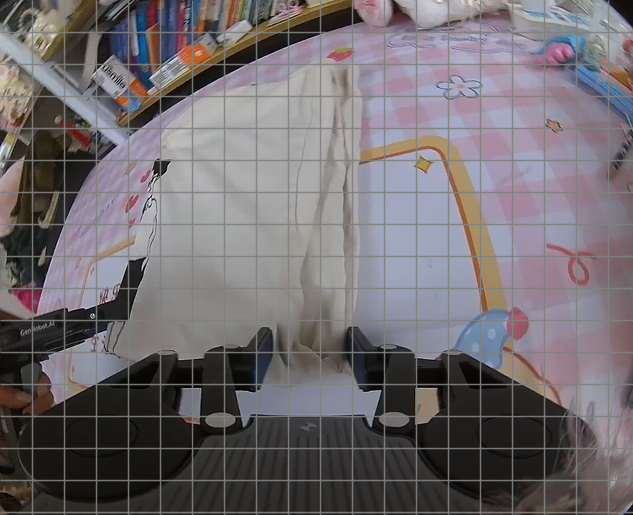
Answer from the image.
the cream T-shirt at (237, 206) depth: 20 centimetres.
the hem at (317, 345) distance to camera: 14 centimetres.
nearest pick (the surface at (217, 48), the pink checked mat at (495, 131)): The pink checked mat at (495, 131).
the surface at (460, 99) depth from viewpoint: 20 centimetres.
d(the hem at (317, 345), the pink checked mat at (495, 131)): 20 centimetres.
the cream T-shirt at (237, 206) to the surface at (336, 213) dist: 7 centimetres.
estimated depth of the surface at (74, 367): 30 centimetres.
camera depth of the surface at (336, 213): 17 centimetres.
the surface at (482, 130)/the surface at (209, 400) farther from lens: The surface at (482, 130).
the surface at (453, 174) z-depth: 18 centimetres.
